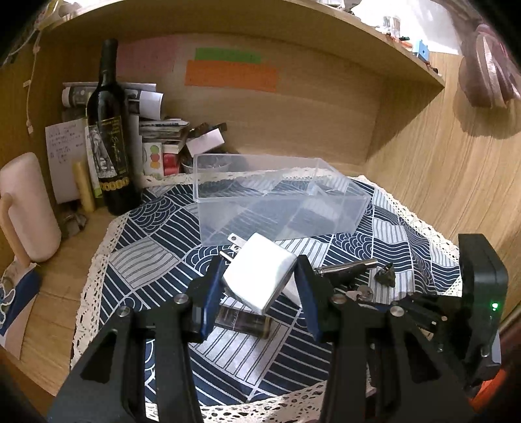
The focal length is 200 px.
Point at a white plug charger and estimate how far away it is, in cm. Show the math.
Position in the image: (257, 276)
Edge pixels: (235, 297), (269, 240)
Size in the image = √((269 − 235)² + (297 − 240)²) = 66 px
Real size ≈ 3.6 cm
Distance = focal length × real size / size in the image = 200 × 3.6 / 66 = 10.9 cm
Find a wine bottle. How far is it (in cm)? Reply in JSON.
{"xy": [109, 130], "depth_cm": 20.5}
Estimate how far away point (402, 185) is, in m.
0.411
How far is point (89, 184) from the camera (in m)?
0.252
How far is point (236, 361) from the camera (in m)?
0.134
